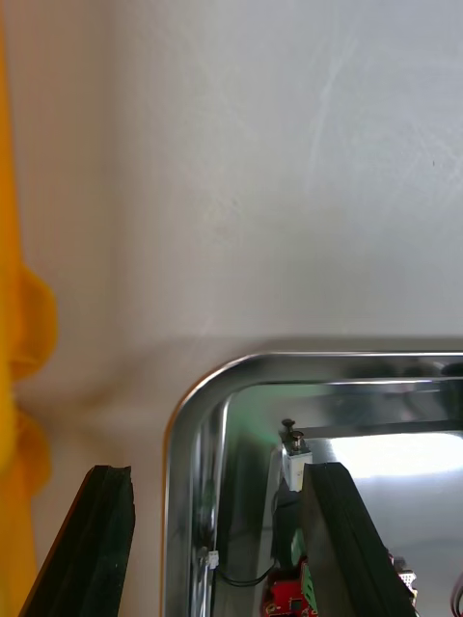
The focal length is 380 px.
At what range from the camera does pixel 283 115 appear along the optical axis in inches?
5.66

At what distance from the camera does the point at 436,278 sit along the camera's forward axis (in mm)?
173

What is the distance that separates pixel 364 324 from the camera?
174 millimetres

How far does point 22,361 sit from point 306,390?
12.4 cm

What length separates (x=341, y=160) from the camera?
15.2 cm

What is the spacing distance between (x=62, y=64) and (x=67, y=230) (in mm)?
57

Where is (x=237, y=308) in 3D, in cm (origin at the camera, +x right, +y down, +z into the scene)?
(0.7, 0.4, 16.3)

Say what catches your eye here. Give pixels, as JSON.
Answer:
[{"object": "thin black cable", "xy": [240, 582]}]

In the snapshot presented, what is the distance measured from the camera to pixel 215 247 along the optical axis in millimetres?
154

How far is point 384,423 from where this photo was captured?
0.624 feet

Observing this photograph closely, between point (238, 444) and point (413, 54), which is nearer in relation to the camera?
point (413, 54)

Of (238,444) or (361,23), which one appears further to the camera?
(238,444)

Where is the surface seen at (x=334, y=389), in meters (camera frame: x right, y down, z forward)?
(0.053, 0.043, 0.180)

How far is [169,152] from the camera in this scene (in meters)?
0.142

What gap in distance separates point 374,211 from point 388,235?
13 mm

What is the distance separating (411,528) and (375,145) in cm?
20.8

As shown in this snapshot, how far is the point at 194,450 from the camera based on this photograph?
0.141m

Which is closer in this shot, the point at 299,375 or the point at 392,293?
the point at 299,375
